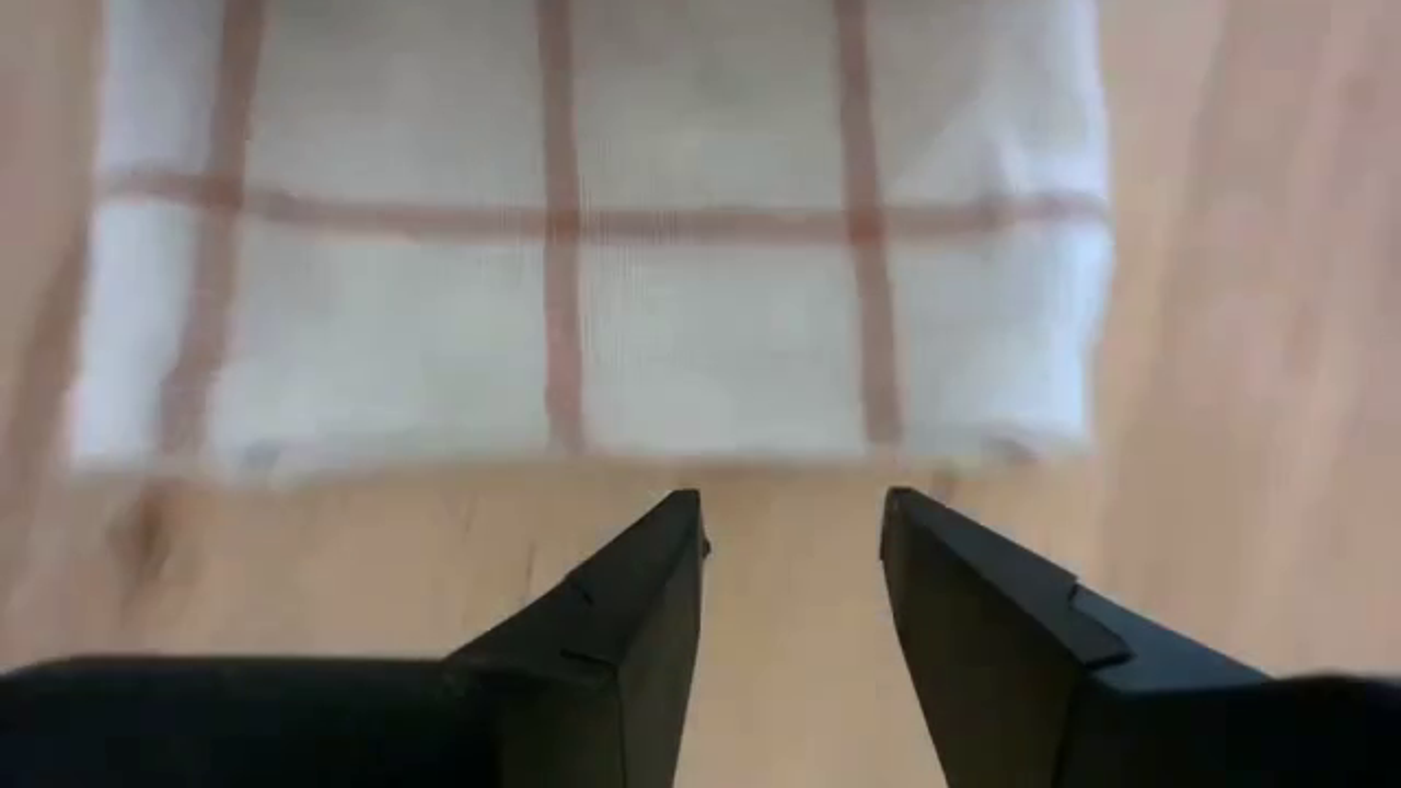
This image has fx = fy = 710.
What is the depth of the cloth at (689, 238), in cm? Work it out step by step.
Real size: about 20.8 cm
Opposite edges: (90, 238), (1108, 238)
Size in pixels = 1108 - 90 = 1018 px
Distance from the camera = focal length * real size / size in pixels = 710 * 20.8 / 1018 = 14.5 cm
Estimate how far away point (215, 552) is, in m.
0.143
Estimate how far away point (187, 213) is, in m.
0.139
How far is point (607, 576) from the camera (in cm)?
7.4
